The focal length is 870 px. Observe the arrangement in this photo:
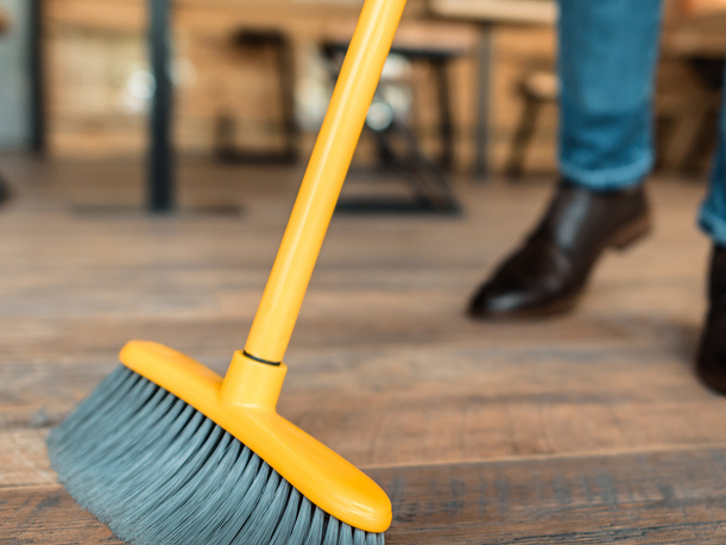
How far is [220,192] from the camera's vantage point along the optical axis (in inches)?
104

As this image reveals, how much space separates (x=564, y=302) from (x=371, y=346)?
24 centimetres

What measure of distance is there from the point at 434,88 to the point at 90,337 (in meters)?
3.97

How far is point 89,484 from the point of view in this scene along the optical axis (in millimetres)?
494

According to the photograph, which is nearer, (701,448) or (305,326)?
(701,448)

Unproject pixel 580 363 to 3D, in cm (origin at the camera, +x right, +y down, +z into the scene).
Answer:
(20, 8, 77)

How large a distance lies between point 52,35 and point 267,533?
15.3ft

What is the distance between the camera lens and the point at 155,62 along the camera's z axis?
1.99m

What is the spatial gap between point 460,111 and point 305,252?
4338mm

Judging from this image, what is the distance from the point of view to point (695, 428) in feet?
1.95

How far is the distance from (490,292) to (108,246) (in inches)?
29.7

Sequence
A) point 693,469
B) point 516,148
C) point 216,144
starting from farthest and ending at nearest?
point 216,144, point 516,148, point 693,469

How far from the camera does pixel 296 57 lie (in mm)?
4827

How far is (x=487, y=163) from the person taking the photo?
382 cm

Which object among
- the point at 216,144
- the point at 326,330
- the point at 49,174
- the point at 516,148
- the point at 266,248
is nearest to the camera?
the point at 326,330

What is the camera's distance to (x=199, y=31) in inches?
188

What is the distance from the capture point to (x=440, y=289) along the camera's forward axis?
1.14 meters

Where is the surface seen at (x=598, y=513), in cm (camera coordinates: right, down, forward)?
(13, 13, 46)

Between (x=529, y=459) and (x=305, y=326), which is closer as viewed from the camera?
(x=529, y=459)

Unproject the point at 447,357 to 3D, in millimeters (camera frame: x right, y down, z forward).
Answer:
(77, 77, 785)

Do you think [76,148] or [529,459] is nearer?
[529,459]

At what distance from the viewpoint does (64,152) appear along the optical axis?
15.2 feet

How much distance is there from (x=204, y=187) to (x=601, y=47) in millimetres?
2010
